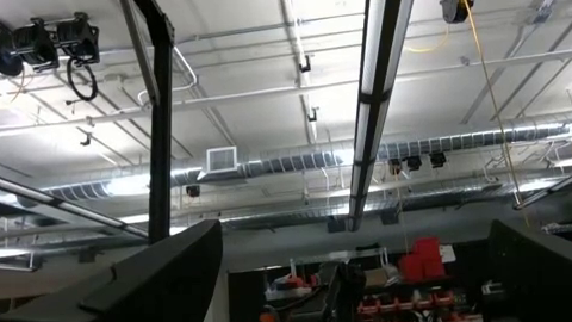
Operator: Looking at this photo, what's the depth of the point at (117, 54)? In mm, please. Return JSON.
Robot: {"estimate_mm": 2711}
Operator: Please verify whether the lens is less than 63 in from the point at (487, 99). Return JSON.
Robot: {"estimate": false}
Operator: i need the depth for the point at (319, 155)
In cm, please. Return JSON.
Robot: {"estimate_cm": 382.1}
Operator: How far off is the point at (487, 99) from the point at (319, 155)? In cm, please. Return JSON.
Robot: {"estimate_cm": 169.7}
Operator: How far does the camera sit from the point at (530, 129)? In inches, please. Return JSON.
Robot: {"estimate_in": 143.6}
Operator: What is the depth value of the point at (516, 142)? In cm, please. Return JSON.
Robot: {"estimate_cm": 379.1}
